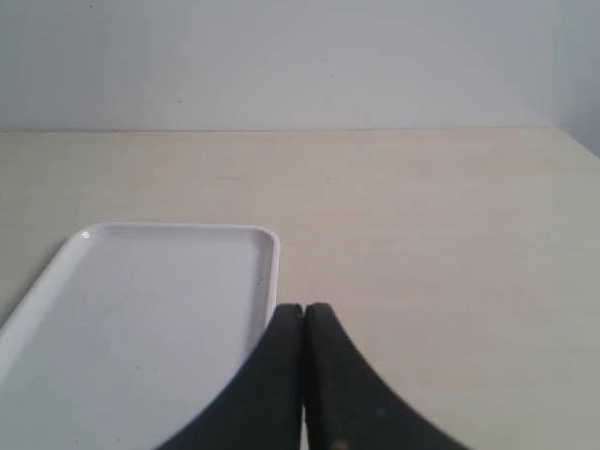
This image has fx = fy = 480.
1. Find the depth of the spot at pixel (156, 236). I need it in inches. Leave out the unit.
18.5
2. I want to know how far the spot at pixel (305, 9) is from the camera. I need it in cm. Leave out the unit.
59.2
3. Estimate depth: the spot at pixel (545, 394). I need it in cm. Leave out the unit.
33.1
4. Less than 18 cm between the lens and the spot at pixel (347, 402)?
yes
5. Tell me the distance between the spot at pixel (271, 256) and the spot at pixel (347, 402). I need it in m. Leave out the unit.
0.363
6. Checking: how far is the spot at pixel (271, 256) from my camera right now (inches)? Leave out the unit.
17.2
